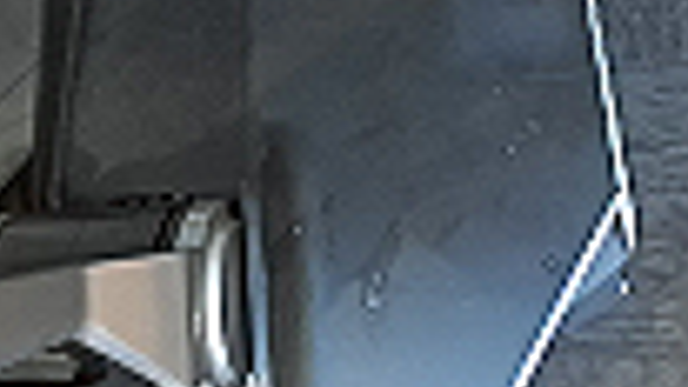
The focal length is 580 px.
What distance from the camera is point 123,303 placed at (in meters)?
0.260

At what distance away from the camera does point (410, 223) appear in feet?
1.310

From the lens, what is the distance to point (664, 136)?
66.4 cm

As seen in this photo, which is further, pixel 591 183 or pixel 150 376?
pixel 591 183

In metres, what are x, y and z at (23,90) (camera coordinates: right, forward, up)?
(-0.269, 0.453, 0.087)

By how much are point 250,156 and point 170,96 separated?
0.105m

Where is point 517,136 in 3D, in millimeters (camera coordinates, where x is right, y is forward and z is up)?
(111, 399, 38)

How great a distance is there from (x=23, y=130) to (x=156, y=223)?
19.7 centimetres

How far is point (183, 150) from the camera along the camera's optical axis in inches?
17.92

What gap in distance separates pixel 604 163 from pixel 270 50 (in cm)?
23.6

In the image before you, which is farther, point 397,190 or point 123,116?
point 123,116

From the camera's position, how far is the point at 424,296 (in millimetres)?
392

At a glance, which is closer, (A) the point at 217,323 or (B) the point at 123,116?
(A) the point at 217,323

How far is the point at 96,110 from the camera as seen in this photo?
472 millimetres

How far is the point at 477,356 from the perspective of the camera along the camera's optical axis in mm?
384

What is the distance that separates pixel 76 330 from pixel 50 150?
0.276 m

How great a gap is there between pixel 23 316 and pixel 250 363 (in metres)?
0.191

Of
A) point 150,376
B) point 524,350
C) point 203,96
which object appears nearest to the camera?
point 150,376

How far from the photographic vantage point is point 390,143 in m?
0.408

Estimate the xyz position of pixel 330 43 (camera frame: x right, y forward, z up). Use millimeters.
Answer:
(-10, 423, 110)

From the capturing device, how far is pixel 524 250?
390 mm

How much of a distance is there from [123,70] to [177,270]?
25.4cm

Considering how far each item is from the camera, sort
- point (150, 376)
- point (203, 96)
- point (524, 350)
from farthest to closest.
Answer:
point (203, 96)
point (524, 350)
point (150, 376)
